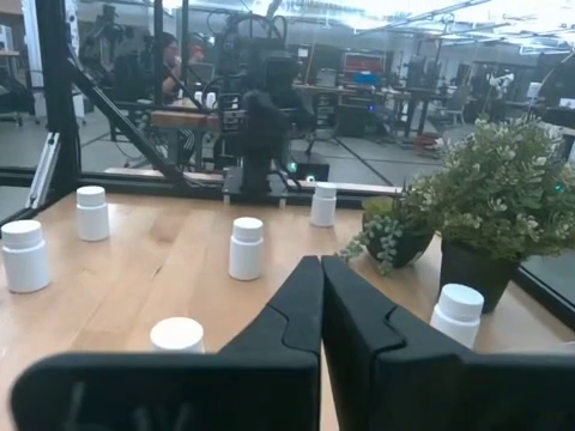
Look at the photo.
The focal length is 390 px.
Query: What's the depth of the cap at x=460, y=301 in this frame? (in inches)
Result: 13.6 inches
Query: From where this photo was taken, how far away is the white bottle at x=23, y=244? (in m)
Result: 0.398 meters
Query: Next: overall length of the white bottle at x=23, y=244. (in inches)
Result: 3.1 inches
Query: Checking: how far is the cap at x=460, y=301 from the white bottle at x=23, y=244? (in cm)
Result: 43.0 centimeters
